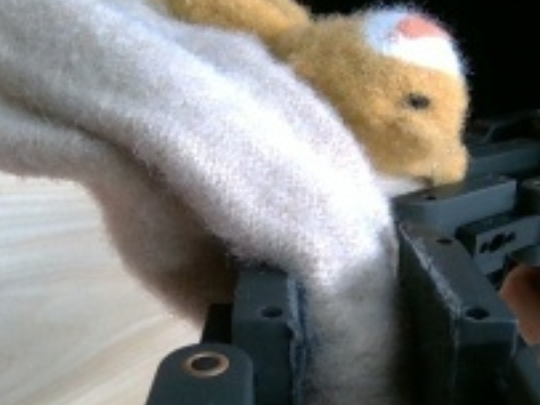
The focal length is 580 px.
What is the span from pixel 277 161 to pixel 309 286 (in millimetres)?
19

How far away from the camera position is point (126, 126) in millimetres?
87

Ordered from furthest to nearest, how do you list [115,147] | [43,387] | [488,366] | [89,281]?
[89,281] > [43,387] > [115,147] > [488,366]

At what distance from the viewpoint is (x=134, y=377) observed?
11.73 inches

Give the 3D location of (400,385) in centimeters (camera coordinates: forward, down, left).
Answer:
(8.2, 2.7, -1.9)

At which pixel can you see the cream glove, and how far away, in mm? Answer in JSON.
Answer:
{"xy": [174, 145], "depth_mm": 85}

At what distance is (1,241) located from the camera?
0.28 m

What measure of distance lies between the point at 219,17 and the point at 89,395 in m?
0.22

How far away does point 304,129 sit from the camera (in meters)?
0.09

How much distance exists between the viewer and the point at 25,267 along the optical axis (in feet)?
0.94

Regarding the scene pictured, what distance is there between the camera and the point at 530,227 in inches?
5.46

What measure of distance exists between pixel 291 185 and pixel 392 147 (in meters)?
0.03

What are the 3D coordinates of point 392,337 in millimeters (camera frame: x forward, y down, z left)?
(84, 20, -18)

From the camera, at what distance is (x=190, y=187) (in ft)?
0.28

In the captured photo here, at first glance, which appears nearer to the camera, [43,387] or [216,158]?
[216,158]

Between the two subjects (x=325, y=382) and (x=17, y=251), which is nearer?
(x=325, y=382)

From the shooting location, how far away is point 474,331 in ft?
0.22

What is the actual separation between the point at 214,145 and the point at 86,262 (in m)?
0.25
